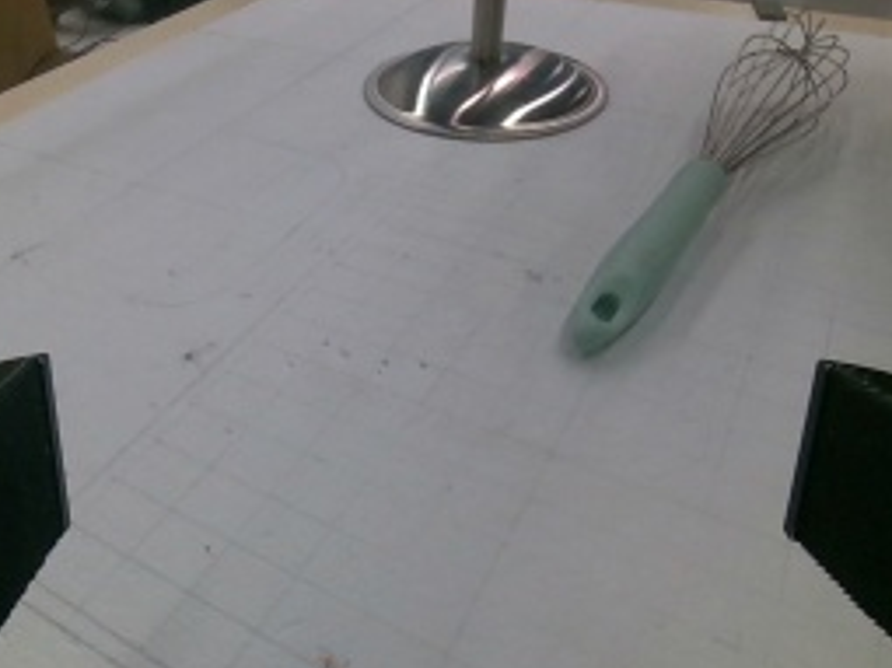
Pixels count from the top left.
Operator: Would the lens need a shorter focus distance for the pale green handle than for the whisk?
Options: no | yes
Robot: yes
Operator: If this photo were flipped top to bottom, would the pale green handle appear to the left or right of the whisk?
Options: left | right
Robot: left
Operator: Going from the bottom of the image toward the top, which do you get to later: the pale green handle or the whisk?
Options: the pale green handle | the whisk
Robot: the whisk
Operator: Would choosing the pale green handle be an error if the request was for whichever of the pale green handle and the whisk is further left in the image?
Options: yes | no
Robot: no
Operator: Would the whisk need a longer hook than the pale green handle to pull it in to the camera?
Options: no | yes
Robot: yes
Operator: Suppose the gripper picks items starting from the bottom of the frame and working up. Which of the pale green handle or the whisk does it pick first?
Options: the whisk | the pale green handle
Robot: the pale green handle
